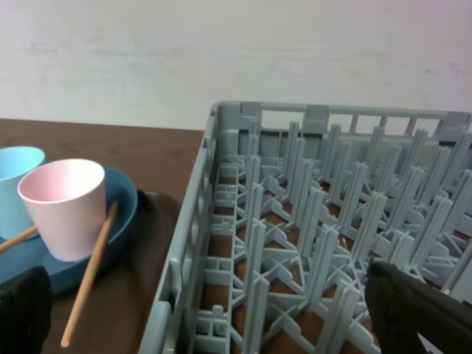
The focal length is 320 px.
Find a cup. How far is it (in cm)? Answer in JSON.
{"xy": [63, 187], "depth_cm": 32.8}
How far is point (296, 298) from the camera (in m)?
0.270
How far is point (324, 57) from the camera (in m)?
0.532
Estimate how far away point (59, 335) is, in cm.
25.8
